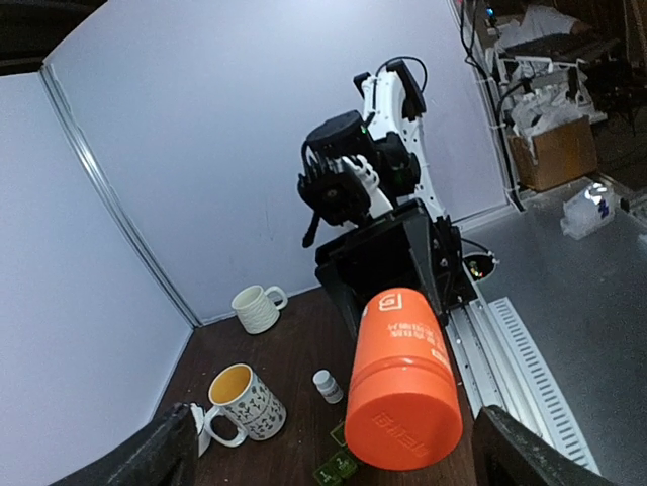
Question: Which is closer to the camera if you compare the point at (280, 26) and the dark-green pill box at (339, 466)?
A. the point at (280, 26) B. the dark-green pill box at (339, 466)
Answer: B. the dark-green pill box at (339, 466)

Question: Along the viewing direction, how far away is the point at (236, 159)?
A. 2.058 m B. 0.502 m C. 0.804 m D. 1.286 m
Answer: C. 0.804 m

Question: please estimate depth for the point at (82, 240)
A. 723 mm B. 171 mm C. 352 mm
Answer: A. 723 mm

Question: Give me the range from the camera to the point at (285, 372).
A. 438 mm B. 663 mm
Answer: B. 663 mm

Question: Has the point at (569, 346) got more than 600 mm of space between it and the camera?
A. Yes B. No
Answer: B. No

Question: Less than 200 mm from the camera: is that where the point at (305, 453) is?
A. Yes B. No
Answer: B. No

